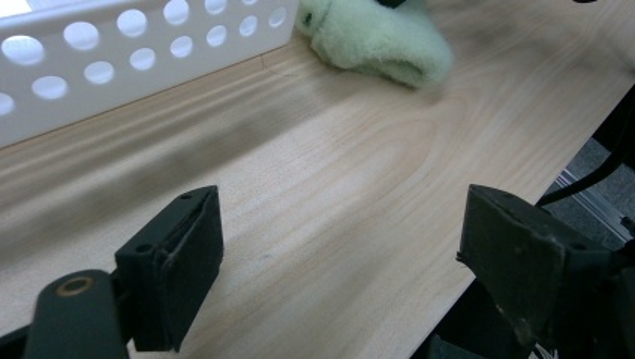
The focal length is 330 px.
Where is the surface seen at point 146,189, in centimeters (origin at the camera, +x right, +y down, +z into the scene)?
(-6.2, 0.3, 11.8)

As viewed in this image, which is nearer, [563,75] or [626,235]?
[563,75]

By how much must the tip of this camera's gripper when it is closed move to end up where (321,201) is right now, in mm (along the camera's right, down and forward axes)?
(-8, 1, 19)

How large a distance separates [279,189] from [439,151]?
3.27 inches

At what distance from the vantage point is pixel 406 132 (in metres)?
0.16

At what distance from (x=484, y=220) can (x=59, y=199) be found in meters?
0.13

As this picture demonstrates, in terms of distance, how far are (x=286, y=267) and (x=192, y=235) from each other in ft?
0.17

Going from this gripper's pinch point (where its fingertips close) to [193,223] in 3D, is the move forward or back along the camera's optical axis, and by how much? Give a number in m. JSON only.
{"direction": "back", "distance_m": 0.040}

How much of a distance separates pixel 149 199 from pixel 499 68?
0.21 meters

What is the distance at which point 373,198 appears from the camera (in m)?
0.14

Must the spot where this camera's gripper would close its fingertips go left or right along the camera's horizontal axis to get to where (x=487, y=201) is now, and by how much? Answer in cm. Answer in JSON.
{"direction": "right", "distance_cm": 3.3}

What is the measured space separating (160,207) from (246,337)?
54 mm

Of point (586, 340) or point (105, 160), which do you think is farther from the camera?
point (105, 160)

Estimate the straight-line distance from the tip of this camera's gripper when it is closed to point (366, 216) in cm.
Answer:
2.5

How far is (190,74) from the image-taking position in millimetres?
138

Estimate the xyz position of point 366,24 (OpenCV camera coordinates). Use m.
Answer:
(0.023, -0.075, 0.157)

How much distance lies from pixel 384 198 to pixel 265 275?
0.195ft

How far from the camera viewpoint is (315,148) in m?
0.14

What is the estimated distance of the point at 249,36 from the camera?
14.2cm

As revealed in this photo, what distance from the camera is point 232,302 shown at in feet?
0.35

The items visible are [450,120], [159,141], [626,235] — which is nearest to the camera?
[159,141]

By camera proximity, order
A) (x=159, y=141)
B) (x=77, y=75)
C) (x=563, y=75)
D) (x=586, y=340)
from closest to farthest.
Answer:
(x=586, y=340)
(x=77, y=75)
(x=159, y=141)
(x=563, y=75)

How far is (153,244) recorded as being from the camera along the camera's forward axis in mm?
61

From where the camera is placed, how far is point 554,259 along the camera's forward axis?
0.198 ft

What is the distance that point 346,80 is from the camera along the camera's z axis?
0.550 ft

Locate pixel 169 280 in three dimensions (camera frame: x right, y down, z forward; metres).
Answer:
(-0.028, 0.019, 0.061)

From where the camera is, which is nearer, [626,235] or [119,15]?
[119,15]
